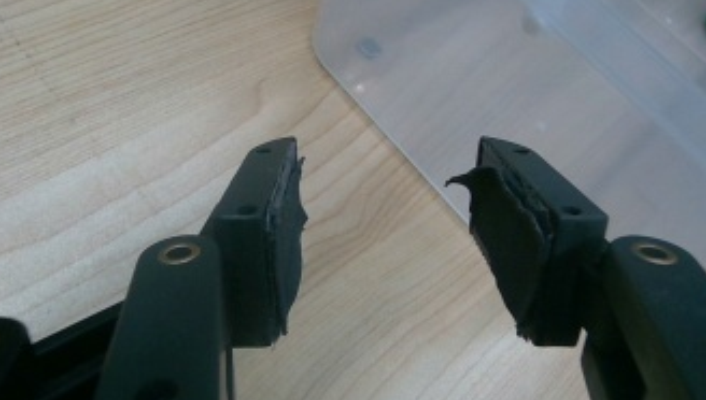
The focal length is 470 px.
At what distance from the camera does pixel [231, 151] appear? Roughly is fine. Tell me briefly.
Seen from the camera, pixel [231, 151] lies at a depth of 18cm.
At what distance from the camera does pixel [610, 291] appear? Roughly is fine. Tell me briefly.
Seen from the camera, pixel [610, 291] lies at a depth of 7cm.
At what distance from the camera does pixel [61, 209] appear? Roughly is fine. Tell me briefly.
Seen from the camera, pixel [61, 209] lies at a depth of 16cm.
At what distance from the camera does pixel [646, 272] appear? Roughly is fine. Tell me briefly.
Seen from the camera, pixel [646, 272] lies at a depth of 7cm.
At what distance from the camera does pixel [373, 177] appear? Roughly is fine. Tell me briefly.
Seen from the camera, pixel [373, 177] lies at a depth of 19cm.
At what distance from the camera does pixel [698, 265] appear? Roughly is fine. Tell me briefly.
Seen from the camera, pixel [698, 265] lies at a depth of 7cm.
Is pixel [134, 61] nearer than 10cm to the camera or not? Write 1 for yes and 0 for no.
0
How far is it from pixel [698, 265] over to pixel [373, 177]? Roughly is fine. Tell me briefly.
Pixel [698, 265] and pixel [373, 177] are 13cm apart.
